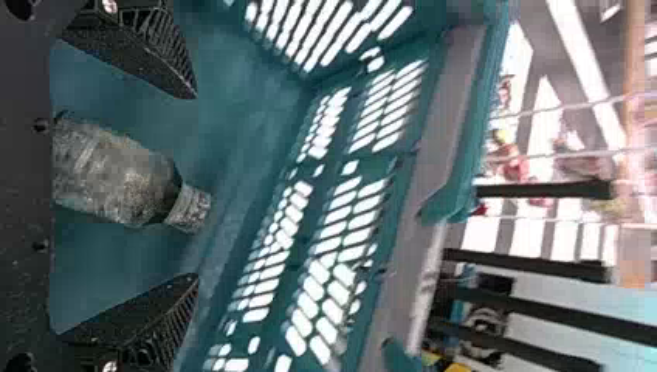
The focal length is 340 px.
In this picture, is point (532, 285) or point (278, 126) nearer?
point (278, 126)

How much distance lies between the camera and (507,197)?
1458mm

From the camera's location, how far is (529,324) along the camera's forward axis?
1642mm

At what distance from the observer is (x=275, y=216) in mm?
368

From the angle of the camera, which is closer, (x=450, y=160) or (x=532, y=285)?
(x=450, y=160)

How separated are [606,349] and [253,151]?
1.776 meters

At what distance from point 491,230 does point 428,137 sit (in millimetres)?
2291

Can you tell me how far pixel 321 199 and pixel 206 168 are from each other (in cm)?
13.1

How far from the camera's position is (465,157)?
221mm

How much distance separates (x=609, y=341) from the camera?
1.428 metres

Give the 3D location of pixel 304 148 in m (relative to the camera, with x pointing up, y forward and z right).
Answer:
(0.042, 0.389, -0.033)

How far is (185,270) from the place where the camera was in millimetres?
335

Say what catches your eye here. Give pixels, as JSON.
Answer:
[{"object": "bottle", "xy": [116, 175]}]

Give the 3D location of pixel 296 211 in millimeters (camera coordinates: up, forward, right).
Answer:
(-27, 333, -36)

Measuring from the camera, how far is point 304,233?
0.996 ft

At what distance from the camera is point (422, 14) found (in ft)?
0.904

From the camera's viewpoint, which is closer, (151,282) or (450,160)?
(450,160)

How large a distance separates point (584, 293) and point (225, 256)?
1.767 metres
